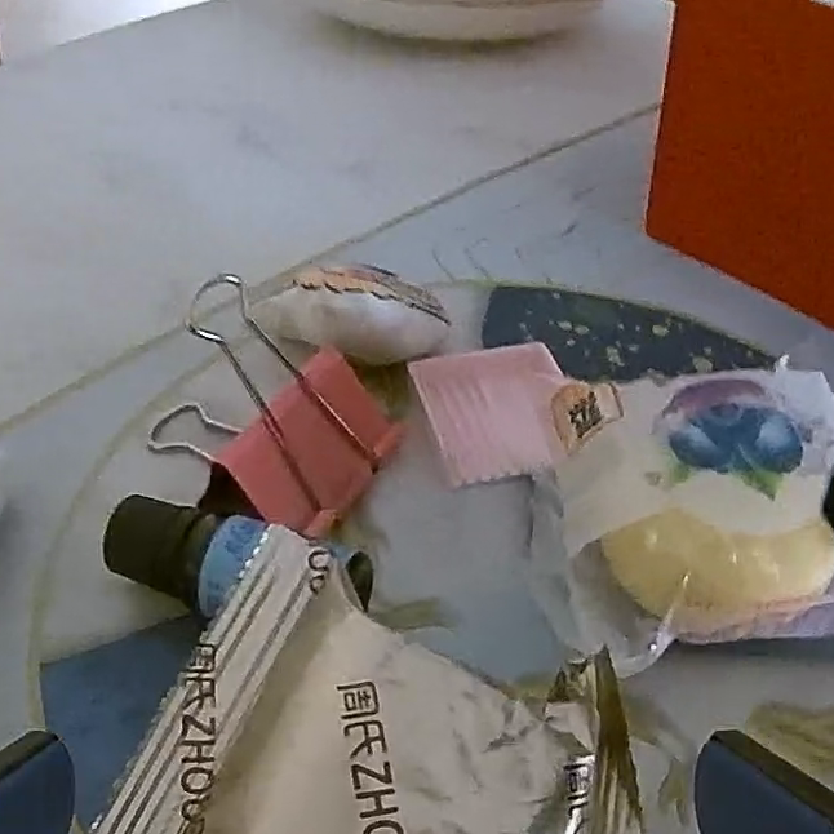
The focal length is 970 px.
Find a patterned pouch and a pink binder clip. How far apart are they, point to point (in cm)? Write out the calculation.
Patterned pouch: pixel (351, 310), depth ≈ 25.1 cm
Pink binder clip: pixel (307, 437), depth ≈ 24.1 cm
Offset in the image plane ≈ 3.6 cm
Depth offset = 25.1 − 24.1 = 1.0 cm
Straight-line distance = √(offset in the image plane² + depth offset²) = √(3.6² + 1.0²) = 3.7 cm
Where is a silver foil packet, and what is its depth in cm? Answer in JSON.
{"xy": [356, 797], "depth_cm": 14.8}
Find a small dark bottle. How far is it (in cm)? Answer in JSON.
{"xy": [176, 549], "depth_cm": 21.4}
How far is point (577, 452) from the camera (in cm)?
21.1
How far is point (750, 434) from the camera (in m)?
0.20
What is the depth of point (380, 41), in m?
0.48
